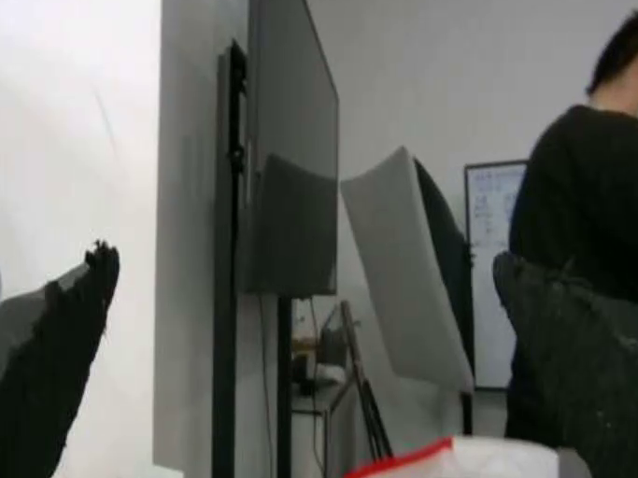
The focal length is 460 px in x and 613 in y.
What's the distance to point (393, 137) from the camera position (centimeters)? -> 285.8 cm
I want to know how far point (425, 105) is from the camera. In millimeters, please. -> 2827 mm
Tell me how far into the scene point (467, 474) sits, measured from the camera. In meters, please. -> 0.444 m
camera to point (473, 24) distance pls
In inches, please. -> 110.4 in
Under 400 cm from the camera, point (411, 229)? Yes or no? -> Yes
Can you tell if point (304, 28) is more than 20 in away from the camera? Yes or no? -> Yes
